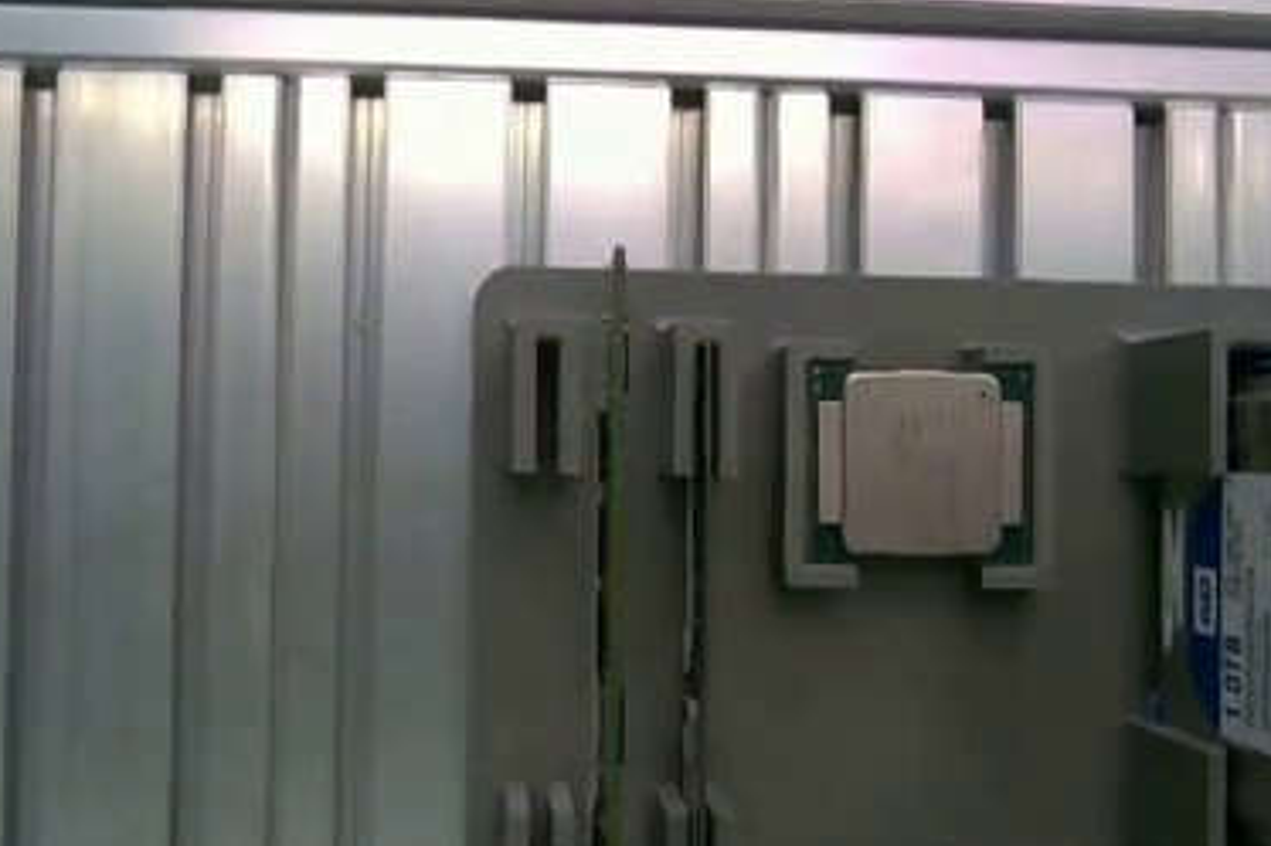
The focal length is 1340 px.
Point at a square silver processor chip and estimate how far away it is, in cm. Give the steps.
Position in the image: (922, 433)
Edge pixels: (924, 372), (924, 555)
Apparent size = 555 − 372 = 183 px
Actual size ≈ 4.3 cm
Distance from the camera = focal length × actual size / apparent size = 1340 × 4.3 / 183 = 31.5 cm
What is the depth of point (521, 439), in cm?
30.1
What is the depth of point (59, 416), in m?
0.323
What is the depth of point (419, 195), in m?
0.329
